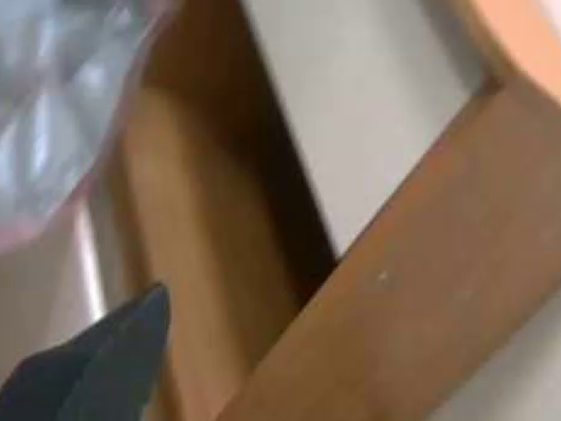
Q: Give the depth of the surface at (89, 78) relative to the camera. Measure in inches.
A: 14.1in.
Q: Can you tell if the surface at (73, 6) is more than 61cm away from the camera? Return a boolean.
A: False
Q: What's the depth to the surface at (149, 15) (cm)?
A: 38.2cm.
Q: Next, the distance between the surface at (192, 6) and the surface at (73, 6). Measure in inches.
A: 14.7in.
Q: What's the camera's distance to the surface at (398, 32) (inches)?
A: 16.2in.
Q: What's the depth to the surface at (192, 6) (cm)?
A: 72.3cm.
